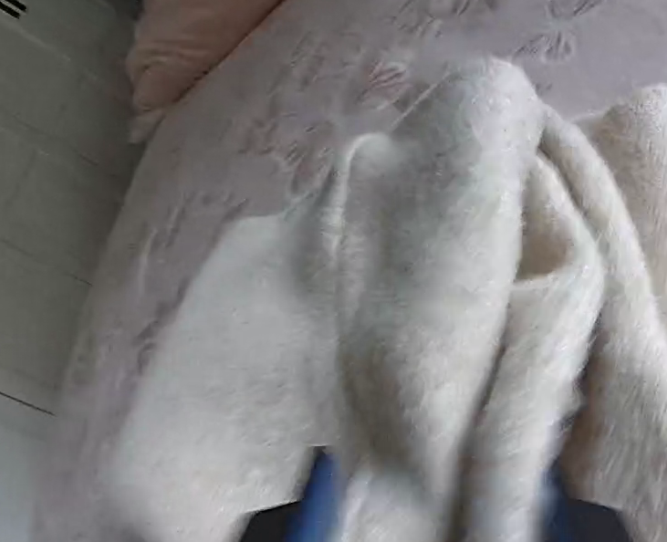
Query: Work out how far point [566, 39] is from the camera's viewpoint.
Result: 0.306 meters
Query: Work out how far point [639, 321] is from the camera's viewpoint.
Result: 0.151 meters
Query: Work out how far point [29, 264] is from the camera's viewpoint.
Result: 1.432 meters
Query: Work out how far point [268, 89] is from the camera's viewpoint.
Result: 0.690 meters
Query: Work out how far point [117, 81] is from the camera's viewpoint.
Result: 1.908 meters
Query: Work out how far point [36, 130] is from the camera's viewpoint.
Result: 1.596 meters
